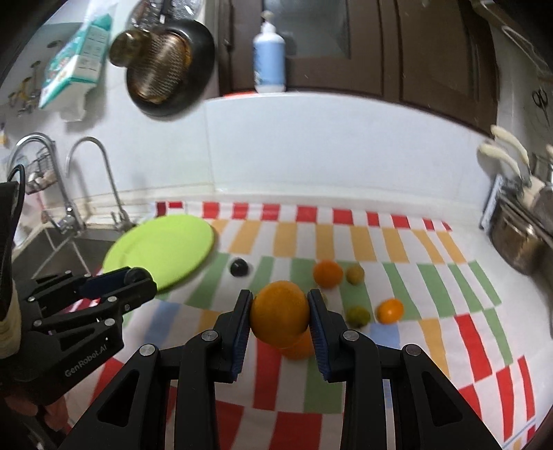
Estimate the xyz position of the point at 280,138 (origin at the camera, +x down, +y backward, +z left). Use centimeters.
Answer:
(-19.2, -38.2, -0.1)

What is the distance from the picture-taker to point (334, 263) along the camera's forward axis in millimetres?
271

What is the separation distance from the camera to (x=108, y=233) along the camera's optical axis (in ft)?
1.44

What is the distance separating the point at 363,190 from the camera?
42.2 cm

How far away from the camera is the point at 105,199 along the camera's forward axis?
48.7cm

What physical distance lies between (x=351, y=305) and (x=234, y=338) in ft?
0.71

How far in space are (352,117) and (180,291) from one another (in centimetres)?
41.8

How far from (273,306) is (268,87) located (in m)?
0.39

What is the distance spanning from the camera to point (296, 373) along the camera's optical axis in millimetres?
185

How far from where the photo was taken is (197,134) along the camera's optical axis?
38.4cm

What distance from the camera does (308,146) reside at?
0.39m

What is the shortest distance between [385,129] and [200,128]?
1.219 feet

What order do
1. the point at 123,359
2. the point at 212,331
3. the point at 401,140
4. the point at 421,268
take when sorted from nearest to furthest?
the point at 212,331, the point at 123,359, the point at 421,268, the point at 401,140

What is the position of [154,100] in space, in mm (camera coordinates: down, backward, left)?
(-275, -303, 249)

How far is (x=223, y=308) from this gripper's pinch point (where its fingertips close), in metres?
0.15

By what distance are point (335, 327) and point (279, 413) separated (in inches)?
5.67

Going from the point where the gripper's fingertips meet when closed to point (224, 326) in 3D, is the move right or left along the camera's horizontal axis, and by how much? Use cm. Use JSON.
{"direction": "left", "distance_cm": 2.6}

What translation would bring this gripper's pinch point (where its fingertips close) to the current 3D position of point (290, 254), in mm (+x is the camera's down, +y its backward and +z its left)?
(-11, -214, -15)

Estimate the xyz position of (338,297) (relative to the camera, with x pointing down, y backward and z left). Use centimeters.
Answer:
(7.8, -26.8, -7.7)

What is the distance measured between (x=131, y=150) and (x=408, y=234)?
67.1 centimetres

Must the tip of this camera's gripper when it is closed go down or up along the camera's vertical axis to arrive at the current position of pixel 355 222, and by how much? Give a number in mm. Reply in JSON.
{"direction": "up", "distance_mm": 69}

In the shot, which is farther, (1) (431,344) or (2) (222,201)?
(2) (222,201)

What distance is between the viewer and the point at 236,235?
15.37 inches

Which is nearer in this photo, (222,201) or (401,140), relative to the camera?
(401,140)

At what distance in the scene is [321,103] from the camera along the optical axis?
33.3 centimetres

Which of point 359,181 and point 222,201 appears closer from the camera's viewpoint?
point 359,181

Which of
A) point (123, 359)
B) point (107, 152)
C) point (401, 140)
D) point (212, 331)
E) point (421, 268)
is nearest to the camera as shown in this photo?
point (212, 331)
